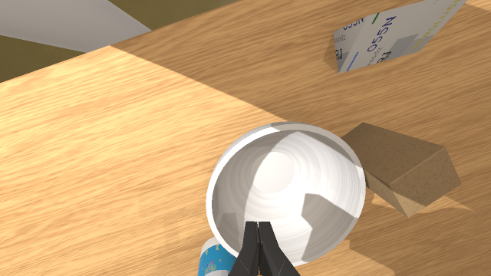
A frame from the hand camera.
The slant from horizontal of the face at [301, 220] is 53 degrees.
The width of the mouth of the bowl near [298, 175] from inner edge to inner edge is 13 cm.
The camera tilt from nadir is 16 degrees.
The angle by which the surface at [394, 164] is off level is 90 degrees.
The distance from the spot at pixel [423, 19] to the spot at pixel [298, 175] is 18 cm.
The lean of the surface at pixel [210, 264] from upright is 0 degrees.
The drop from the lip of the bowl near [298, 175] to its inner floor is 6 cm.
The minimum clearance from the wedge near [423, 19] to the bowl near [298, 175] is 7 cm.
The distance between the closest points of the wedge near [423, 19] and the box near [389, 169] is 6 cm.
